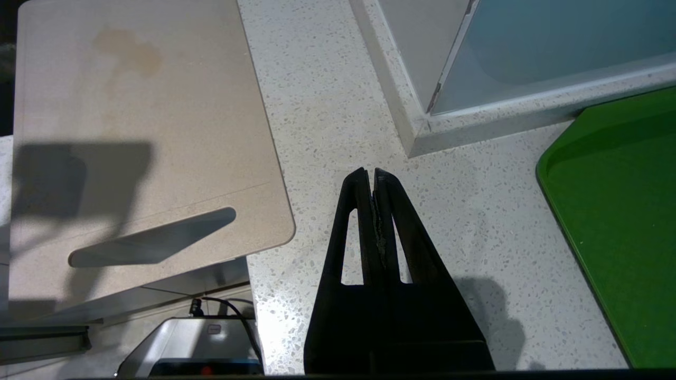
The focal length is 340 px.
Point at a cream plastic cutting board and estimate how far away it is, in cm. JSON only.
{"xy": [144, 146], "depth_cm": 34.4}
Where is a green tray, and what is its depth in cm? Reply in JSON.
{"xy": [606, 167], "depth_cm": 32.6}
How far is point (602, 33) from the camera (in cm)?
25.0
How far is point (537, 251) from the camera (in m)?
0.302
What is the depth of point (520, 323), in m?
0.282
